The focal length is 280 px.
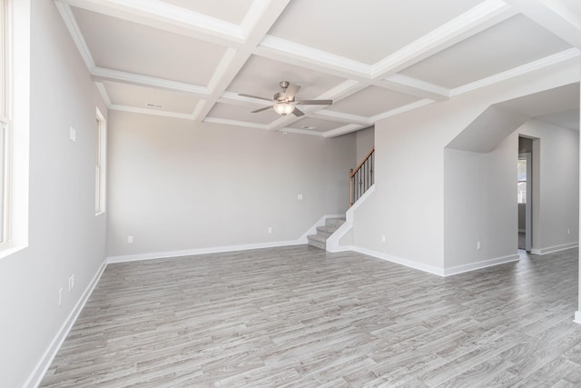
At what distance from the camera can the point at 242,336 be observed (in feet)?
8.41

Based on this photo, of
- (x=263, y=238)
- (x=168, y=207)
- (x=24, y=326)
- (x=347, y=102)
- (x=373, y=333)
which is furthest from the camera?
(x=263, y=238)

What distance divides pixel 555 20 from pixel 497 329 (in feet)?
8.95

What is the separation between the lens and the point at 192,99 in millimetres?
4699

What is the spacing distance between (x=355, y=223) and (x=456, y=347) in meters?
3.93

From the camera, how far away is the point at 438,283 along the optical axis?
403 centimetres

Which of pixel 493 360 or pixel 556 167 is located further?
pixel 556 167

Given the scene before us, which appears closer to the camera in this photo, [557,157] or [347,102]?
[347,102]

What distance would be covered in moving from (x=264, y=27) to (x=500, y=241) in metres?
5.46

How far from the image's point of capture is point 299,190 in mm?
6965

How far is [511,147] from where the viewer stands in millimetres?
5301

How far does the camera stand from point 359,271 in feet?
15.3

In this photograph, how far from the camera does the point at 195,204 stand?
5801mm

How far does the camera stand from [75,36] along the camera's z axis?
105 inches

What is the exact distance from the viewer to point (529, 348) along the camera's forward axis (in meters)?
2.37

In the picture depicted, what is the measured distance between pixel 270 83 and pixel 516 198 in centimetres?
515

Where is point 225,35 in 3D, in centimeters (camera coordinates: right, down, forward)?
(-61, -148, 261)

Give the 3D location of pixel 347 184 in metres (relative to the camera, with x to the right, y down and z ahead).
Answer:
(1.55, -0.27, 7.63)

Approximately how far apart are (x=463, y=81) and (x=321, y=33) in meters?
2.34

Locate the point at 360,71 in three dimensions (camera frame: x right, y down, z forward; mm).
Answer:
(856, -1491, 3396)

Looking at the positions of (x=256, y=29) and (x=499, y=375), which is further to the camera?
(x=256, y=29)

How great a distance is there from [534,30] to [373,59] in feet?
4.79

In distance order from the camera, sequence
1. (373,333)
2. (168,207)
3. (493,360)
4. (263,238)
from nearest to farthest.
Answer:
1. (493,360)
2. (373,333)
3. (168,207)
4. (263,238)
